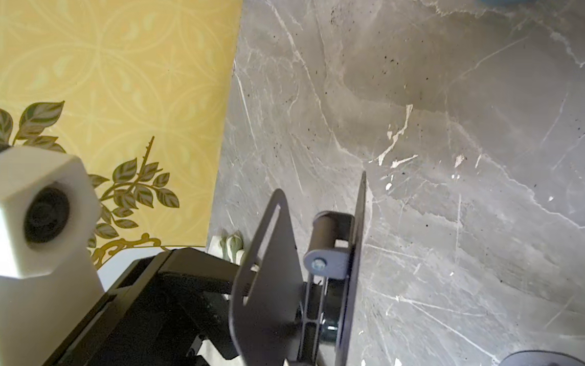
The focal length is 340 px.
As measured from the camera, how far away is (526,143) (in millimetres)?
211

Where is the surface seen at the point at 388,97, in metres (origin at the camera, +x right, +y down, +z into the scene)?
(0.094, -0.077, 0.321)

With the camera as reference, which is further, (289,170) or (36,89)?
(36,89)

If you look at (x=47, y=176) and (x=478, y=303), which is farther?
(x=478, y=303)

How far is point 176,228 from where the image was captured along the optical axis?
27.46 inches

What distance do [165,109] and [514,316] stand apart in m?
0.60

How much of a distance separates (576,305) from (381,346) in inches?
6.67

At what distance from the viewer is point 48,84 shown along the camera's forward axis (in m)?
0.58

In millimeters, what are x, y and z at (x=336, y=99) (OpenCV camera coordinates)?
(52, -86, 383)

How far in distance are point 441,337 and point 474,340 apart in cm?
2.9

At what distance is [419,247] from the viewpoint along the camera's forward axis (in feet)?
0.91

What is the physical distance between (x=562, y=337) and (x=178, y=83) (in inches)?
24.75

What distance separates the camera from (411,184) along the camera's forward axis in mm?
290

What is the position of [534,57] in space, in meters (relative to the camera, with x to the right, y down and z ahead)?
(0.169, -0.084, 0.212)

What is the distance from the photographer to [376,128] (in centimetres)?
33.0

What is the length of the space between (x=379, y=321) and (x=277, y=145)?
0.25 metres

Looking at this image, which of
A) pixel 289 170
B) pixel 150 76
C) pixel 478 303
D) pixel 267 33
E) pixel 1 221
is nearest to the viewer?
pixel 1 221

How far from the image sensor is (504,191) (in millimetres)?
221

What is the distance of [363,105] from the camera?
13.64 inches

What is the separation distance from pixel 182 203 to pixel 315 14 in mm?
411

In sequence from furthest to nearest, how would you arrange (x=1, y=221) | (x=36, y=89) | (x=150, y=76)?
1. (x=150, y=76)
2. (x=36, y=89)
3. (x=1, y=221)

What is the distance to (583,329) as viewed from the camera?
17.4cm

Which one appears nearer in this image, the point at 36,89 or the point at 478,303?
the point at 478,303
